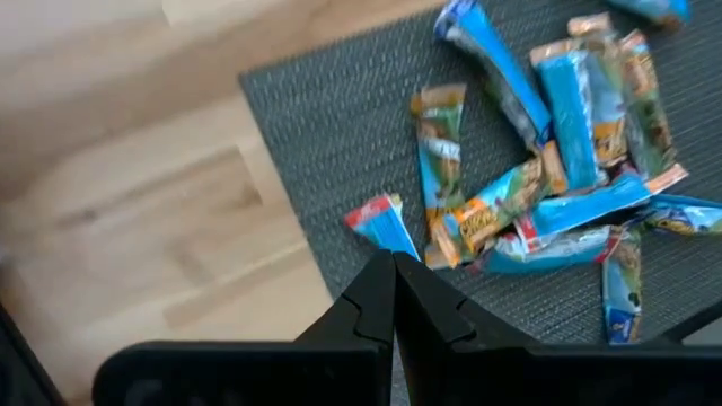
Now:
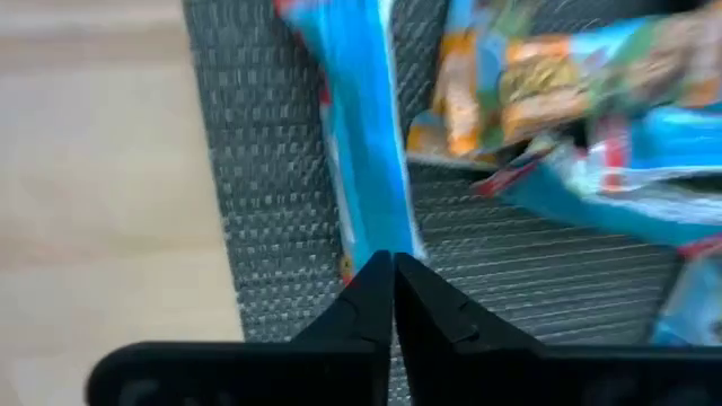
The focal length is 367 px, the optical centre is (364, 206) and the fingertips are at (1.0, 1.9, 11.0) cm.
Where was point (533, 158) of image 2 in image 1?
[489, 249]
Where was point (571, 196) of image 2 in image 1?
[516, 260]
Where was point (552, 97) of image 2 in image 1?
[485, 228]
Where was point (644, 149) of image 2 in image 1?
[542, 224]
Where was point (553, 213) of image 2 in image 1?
[510, 270]
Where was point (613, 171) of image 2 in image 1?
[531, 241]
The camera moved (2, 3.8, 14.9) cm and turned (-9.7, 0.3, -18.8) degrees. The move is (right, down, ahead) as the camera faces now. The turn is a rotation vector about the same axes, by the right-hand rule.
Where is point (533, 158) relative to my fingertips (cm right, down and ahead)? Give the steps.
Same point in image 1: (489, 249)
Lens distortion: small
With the camera's turn undone = (489, 249) rotated by (9.7, -0.3, 18.8) degrees = (475, 225)
Disparity in y = 225 - 158 = 67 px
Pixels from centre = 225 - 206 = 19 px
Depth = (focal length * move down - pixels from centre * move ahead) / disparity = (367 * 3.8 - 19 * 14.9) / 67 = (1394.6 - 283.1) / 67 = 1111.5 / 67 = 16.6 cm
Right of the camera = (x - centre x) * depth / focal length = (533 - 364) * 16.6 / 367 = 7.6 cm
Down from the camera = (y - centre y) * depth / focal length = (158 - 206) * 16.6 / 367 = -2.2 cm
From the fingertips = (right, down, depth) - fingertips = (7.6, -2.2, 16.6) - (1.0, 1.9, 11.0) = (6.6, -4.1, 5.6) cm
Would closing now pinch that exact spot? no
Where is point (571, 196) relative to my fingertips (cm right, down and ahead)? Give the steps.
Same point in image 1: (516, 260)
Lens distortion: small
With the camera's turn undone = (516, 260) rotated by (9.7, -0.3, 18.8) degrees = (496, 243)
Disparity in x = 496 - 571 = -75 px
Pixels from centre = 496 - 364 = 132 px
Depth = (focal length * move right - pixels from centre * move ahead) / disparity = (367 * 2 - 132 * 14.9) / (-75) = (734 - 1966.8) / (-75) = -1232.8 / (-75) = 16.4 cm
Right of the camera = (x - centre x) * depth / focal length = (571 - 364) * 16.4 / 367 = 9.3 cm
Down from the camera = (y - centre y) * depth / focal length = (196 - 206) * 16.4 / 367 = -0.4 cm
From the fingertips = (right, down, depth) - fingertips = (9.3, -0.4, 16.4) - (1.0, 1.9, 11.0) = (8.3, -2.3, 5.4) cm
Would closing now pinch that exact spot? no
